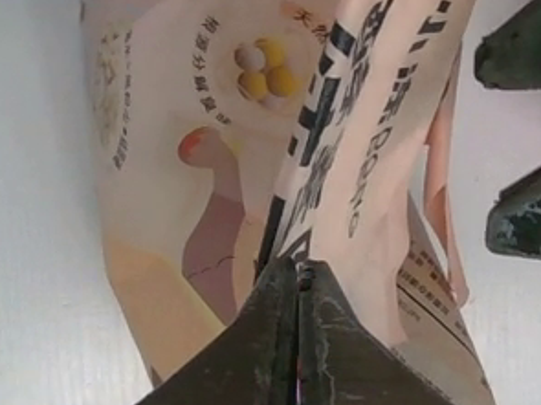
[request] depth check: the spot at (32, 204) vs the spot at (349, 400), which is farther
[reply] The spot at (32, 204)
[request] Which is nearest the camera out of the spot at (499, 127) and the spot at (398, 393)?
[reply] The spot at (398, 393)
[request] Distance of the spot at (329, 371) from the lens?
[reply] 9.2 cm
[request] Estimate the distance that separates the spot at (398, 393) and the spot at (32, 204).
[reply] 23.7 cm
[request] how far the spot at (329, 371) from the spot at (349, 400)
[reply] 1.0 cm
